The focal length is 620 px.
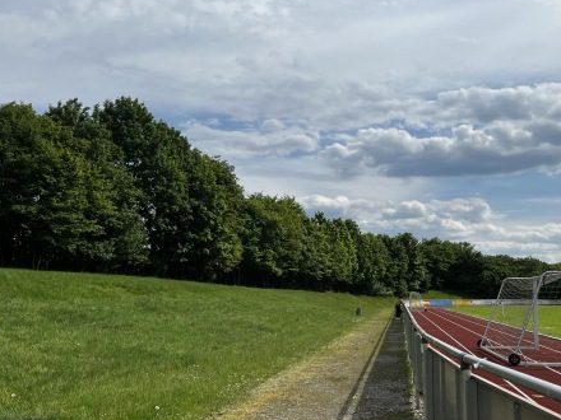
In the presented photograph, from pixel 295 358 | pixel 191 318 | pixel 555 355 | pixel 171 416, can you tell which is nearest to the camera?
pixel 171 416

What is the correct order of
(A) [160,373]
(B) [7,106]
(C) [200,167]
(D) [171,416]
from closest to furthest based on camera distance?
(D) [171,416]
(A) [160,373]
(B) [7,106]
(C) [200,167]

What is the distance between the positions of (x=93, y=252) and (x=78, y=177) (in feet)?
21.2

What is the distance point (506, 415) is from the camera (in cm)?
398

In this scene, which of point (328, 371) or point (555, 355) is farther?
point (555, 355)

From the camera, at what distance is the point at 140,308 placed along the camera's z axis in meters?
27.8

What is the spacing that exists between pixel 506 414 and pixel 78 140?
5603cm

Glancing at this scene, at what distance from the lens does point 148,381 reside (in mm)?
12838

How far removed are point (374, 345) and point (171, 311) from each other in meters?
9.98

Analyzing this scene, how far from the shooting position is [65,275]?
36521 mm

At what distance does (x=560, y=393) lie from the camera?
9.95 ft

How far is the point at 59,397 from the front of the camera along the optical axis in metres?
11.0

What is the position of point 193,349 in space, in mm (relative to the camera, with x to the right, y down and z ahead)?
(-2666, 4259, 18551)

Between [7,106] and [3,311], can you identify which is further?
[7,106]

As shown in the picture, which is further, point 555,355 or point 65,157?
point 65,157

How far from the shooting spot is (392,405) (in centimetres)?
1129

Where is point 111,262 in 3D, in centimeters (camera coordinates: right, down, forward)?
(-1581, 495, 5682)

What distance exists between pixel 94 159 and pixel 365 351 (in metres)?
42.7

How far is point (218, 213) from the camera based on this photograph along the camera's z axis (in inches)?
2659

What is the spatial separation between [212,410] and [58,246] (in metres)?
41.7

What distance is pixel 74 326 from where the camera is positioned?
67.5 feet

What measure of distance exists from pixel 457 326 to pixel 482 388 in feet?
126

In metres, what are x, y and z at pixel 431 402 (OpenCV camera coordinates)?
(1.85, 2.37, 7.57)
